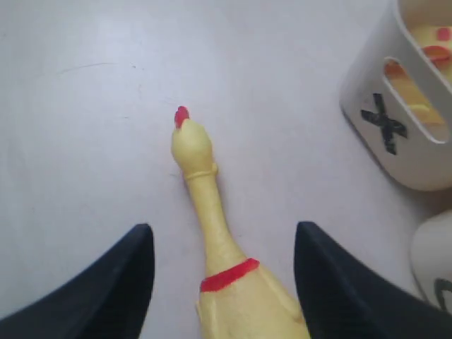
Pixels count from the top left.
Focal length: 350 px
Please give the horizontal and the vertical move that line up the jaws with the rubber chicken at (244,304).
You'd go 16 mm right and 127 mm down.
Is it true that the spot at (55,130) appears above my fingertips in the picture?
Yes.
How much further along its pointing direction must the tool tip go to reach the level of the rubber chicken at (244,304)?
The rubber chicken at (244,304): 108 mm.
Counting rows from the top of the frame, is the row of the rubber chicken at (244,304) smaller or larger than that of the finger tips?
The row number is larger for the rubber chicken at (244,304).
